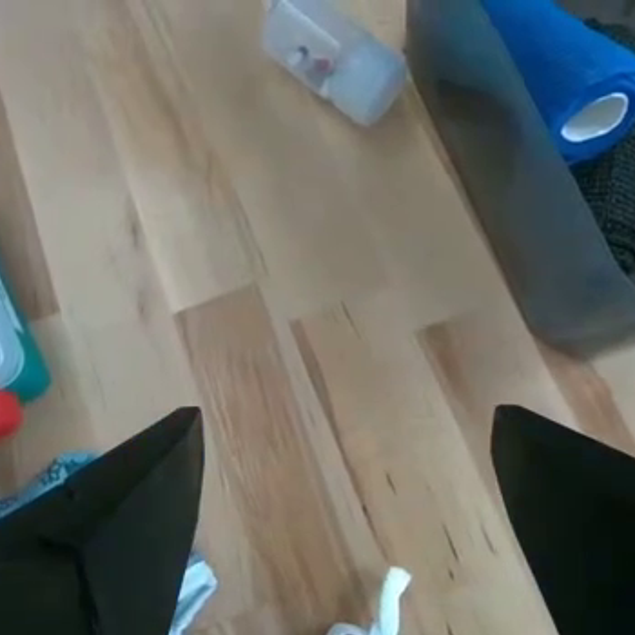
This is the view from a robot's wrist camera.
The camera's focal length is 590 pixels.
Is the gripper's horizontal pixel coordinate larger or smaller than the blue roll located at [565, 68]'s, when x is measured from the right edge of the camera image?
Larger.

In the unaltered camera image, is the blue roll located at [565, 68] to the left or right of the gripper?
Right.

